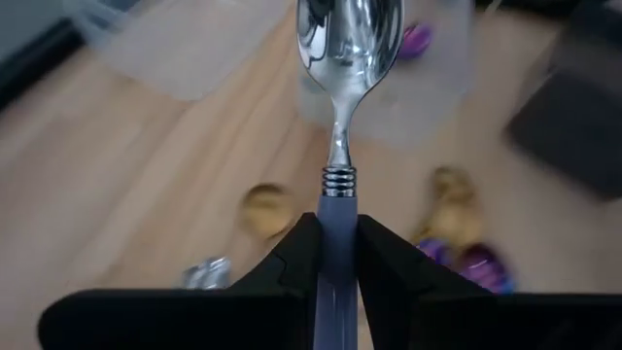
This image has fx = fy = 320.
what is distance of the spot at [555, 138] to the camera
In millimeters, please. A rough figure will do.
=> 287mm
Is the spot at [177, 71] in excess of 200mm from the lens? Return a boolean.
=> true
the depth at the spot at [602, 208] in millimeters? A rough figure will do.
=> 301mm
